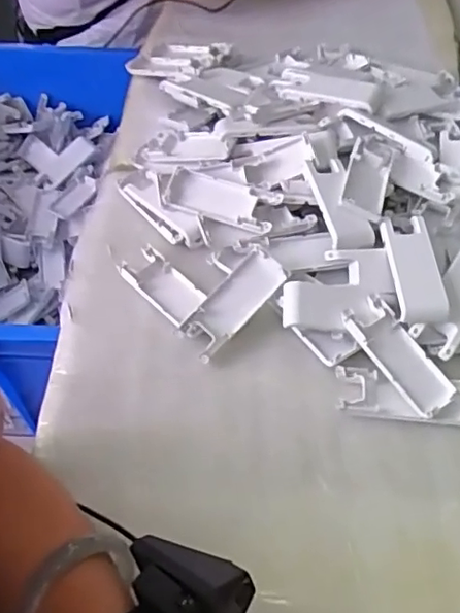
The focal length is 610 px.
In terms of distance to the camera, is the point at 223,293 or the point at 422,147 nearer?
the point at 223,293

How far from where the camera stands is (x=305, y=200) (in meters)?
0.558

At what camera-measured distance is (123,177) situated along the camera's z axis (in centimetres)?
62.1

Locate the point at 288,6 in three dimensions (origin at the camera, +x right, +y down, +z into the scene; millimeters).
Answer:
(82, -424, 865)

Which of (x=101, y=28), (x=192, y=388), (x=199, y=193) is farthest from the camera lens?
(x=101, y=28)

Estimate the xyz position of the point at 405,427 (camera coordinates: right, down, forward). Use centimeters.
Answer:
(13.3, 9.2, 46.4)

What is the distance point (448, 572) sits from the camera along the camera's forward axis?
15.61 inches

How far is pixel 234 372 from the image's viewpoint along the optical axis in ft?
1.628

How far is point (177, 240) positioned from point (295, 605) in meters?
0.323

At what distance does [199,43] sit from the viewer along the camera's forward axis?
2.496ft

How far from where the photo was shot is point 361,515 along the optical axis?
16.59 inches

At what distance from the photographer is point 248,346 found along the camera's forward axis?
50.8cm

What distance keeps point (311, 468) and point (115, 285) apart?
23.3 cm

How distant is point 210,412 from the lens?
472mm

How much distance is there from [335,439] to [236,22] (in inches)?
24.21

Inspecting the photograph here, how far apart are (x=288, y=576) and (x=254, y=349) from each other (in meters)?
0.179

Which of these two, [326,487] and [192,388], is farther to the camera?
[192,388]

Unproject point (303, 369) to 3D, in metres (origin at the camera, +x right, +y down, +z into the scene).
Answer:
(0.059, 0.051, 0.493)

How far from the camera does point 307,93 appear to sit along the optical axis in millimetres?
642

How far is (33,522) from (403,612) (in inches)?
9.27

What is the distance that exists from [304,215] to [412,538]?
0.939 feet

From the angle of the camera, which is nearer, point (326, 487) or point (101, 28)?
point (326, 487)

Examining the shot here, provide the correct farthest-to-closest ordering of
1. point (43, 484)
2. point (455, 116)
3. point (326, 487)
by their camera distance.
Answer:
1. point (455, 116)
2. point (326, 487)
3. point (43, 484)
